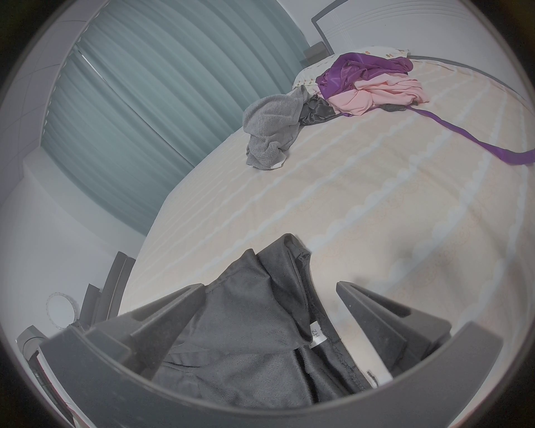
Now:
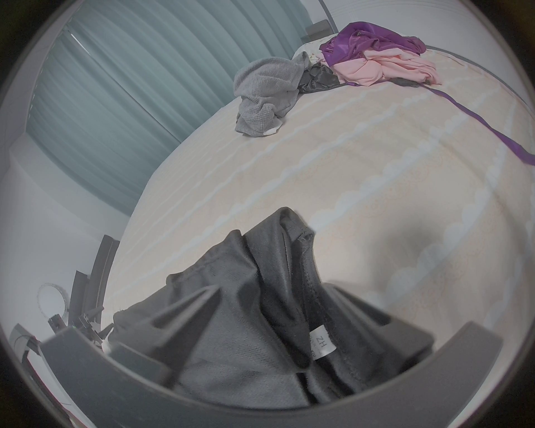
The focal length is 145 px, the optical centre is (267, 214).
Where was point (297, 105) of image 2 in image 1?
[298, 139]
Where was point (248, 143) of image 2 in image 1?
[258, 175]
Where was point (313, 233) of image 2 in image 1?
[309, 253]
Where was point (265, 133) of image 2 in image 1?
[272, 167]
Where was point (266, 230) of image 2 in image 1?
[275, 250]
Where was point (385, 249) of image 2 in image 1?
[362, 263]
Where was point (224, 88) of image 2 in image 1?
[232, 115]
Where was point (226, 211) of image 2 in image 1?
[242, 236]
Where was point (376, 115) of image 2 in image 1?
[364, 148]
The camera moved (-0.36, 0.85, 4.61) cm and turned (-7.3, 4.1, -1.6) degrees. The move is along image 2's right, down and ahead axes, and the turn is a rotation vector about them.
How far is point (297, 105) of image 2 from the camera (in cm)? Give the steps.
Same point in image 1: (298, 139)
Lens distortion: too large to triangulate
Depth: about 26.6 cm
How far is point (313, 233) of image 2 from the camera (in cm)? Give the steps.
Same point in image 1: (309, 253)
Lens distortion: small
With the camera's turn undone = (309, 253) rotated by (7.3, -4.1, 1.6) degrees = (296, 234)
Parallax in x = 296 - 313 = -17 px
Pixels from centre = 296 - 267 = 29 px
Depth = (focal length * move right - pixels from centre * move ahead) / parallax = (145 * (-0.36) - 29 * 4.61) / (-17) = (-52.2 - 133.69) / (-17) = -185.89 / (-17) = 10.9 cm
